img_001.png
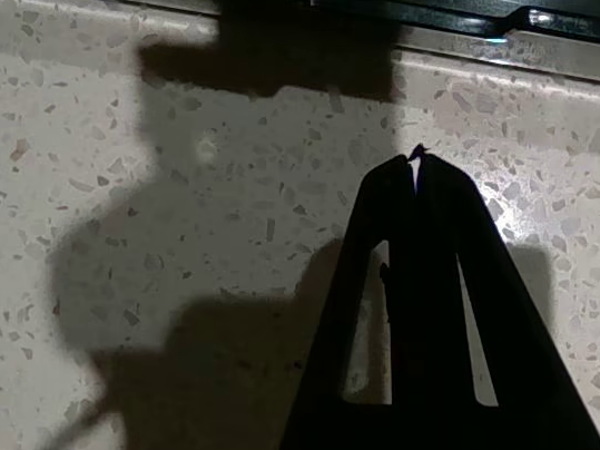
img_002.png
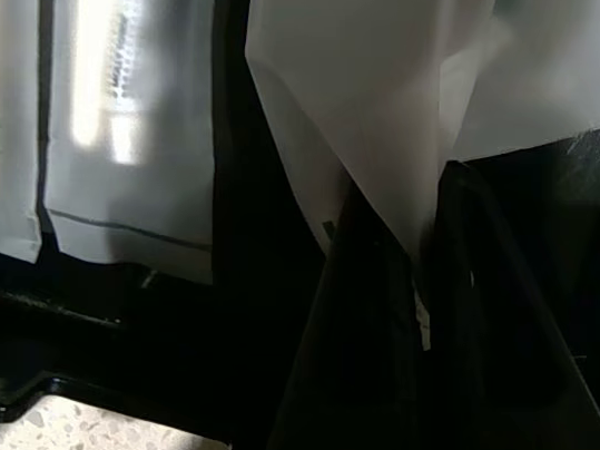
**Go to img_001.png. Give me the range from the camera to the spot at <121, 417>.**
20.4 centimetres.

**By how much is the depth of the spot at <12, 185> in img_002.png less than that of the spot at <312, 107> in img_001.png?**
2.9 centimetres.

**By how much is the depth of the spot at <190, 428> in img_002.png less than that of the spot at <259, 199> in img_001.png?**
4.2 centimetres.

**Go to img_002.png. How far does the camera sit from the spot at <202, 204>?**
16.0 centimetres.

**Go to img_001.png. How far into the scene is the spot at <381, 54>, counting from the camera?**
18.9 centimetres.

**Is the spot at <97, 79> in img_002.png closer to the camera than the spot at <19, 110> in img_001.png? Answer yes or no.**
Yes.

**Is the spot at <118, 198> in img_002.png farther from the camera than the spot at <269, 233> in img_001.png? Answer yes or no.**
No.

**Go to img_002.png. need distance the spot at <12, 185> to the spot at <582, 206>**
12.7 centimetres.

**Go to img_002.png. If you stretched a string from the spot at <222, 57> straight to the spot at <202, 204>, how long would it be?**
3.2 centimetres.

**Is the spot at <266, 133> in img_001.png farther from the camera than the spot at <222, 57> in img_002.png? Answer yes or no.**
Yes.

